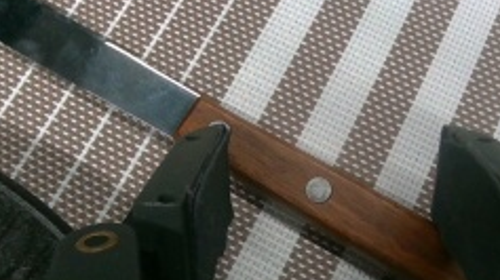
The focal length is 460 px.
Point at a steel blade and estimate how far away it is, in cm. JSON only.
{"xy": [20, 20], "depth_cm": 12.3}
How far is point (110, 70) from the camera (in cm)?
12.0
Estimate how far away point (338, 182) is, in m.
0.11
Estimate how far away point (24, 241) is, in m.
0.09
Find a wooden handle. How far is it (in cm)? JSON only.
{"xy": [370, 224], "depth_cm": 10.4}
